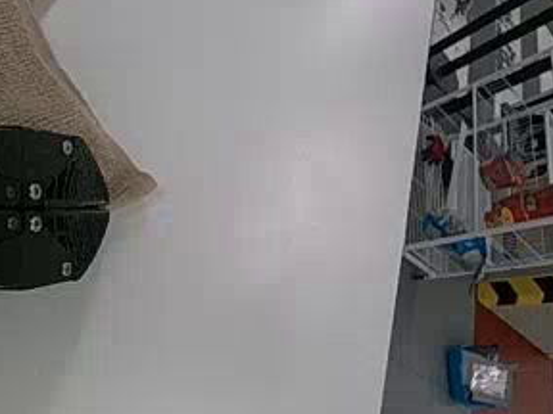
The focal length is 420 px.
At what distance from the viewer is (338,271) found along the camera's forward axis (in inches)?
12.07

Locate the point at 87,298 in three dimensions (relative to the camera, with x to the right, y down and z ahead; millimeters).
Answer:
(-90, 43, 192)

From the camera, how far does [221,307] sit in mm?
237

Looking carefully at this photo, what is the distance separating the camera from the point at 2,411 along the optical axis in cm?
16.1

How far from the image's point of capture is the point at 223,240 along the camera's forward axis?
9.82 inches

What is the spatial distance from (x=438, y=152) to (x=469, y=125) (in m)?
0.55

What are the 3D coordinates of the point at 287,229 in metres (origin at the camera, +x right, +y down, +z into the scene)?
(0.007, 0.015, 0.284)

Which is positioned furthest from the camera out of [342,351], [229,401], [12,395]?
[342,351]

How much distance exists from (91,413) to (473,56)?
248.6cm

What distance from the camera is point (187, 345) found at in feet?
0.72

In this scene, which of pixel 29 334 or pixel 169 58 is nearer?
pixel 29 334

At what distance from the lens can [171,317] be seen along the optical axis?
0.22 m

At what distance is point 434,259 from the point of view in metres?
1.71

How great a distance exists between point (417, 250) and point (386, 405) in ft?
1.96

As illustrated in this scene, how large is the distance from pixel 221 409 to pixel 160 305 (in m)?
0.07

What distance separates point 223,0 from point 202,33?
0.04 metres

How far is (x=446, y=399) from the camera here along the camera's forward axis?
1.71 metres

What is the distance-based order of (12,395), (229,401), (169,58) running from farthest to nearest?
(169,58), (229,401), (12,395)

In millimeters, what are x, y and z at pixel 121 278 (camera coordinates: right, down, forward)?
(-78, 36, 205)

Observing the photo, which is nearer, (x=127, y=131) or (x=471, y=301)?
(x=127, y=131)

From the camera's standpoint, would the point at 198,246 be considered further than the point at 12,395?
Yes

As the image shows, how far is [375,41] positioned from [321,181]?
0.19 metres

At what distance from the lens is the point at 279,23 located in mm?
334
